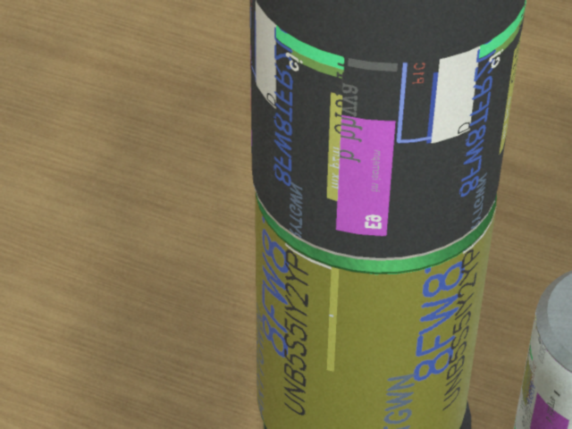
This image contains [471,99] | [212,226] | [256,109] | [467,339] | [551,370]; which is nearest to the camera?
[471,99]

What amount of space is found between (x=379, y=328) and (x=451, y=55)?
0.345 feet

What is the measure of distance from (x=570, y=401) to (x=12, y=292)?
309 millimetres

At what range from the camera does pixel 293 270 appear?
1.451 ft

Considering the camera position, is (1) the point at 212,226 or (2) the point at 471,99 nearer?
(2) the point at 471,99

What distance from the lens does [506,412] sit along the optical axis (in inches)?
27.88

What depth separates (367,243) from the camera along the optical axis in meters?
0.416

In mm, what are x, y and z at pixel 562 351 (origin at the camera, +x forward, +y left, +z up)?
(578, -108, -53)

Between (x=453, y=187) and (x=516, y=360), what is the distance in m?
0.340

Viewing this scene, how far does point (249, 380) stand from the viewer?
2.365ft

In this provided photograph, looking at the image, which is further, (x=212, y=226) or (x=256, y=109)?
(x=212, y=226)

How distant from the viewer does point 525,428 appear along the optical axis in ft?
2.049

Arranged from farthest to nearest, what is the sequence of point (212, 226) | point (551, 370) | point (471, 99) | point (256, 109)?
point (212, 226), point (551, 370), point (256, 109), point (471, 99)

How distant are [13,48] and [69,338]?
0.237 meters

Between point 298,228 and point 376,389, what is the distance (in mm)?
71

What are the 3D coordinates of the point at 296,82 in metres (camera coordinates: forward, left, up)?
(0.387, -0.003, 0.034)

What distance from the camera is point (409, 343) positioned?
1.486 feet

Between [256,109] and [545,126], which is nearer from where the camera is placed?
[256,109]

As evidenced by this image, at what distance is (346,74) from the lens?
0.376 m

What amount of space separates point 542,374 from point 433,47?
256mm

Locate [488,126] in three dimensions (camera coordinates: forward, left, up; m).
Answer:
(0.402, -0.055, 0.024)

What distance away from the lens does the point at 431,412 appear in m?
0.484

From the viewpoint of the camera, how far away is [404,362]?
0.459 m
